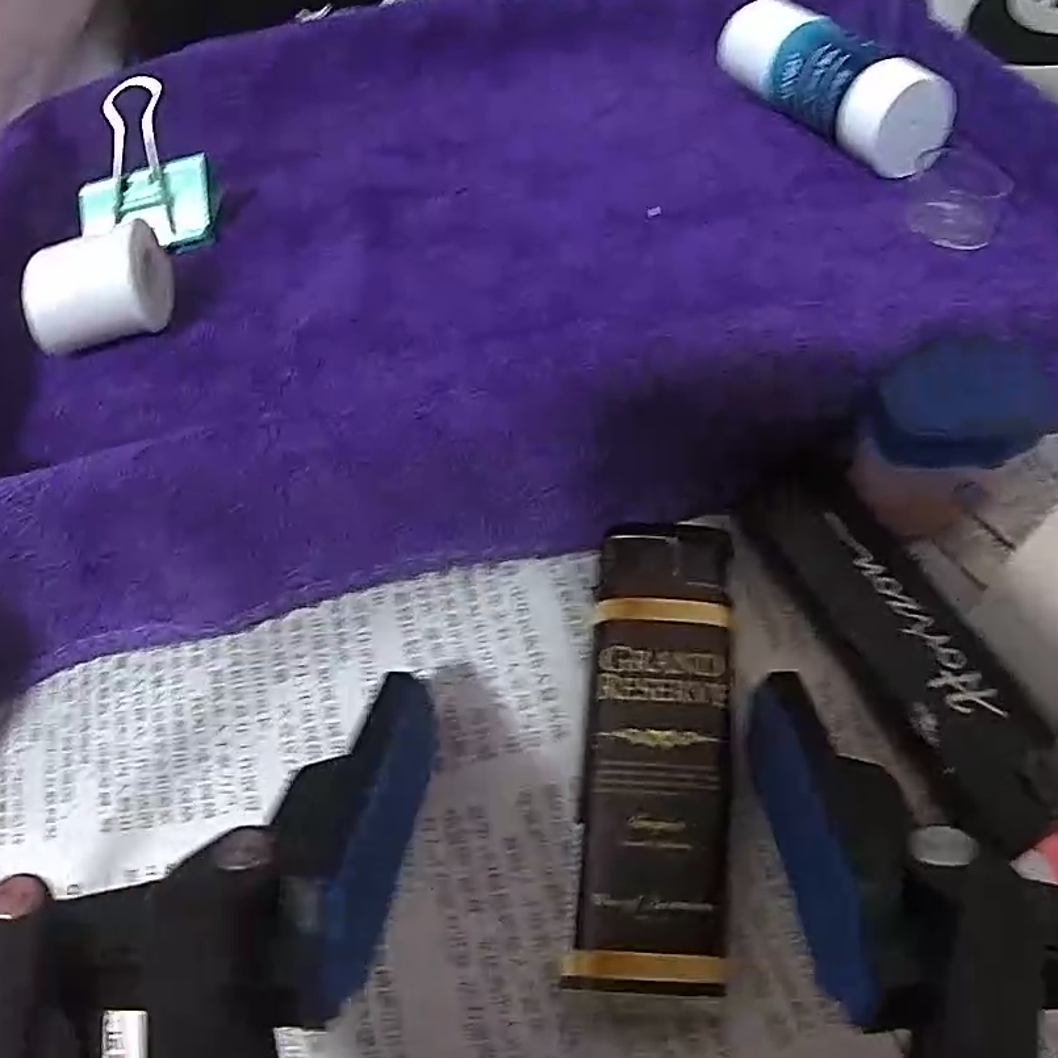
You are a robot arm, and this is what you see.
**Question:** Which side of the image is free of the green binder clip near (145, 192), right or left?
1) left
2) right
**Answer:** 2

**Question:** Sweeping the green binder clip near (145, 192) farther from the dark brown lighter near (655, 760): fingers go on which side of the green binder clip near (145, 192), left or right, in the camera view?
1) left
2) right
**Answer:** 2

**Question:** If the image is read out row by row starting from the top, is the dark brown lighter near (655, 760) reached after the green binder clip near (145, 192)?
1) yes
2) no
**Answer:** 1

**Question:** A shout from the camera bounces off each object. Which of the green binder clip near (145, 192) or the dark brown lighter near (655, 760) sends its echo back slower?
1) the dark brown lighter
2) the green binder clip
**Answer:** 2

